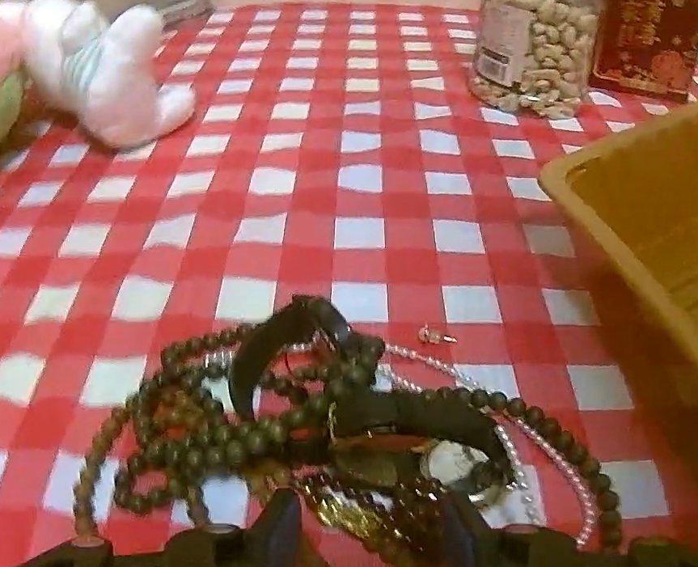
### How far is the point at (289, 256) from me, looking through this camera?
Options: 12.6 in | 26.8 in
12.6 in

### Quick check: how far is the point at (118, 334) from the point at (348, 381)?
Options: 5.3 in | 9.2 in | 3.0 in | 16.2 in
5.3 in

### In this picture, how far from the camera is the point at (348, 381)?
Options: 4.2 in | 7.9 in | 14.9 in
7.9 in

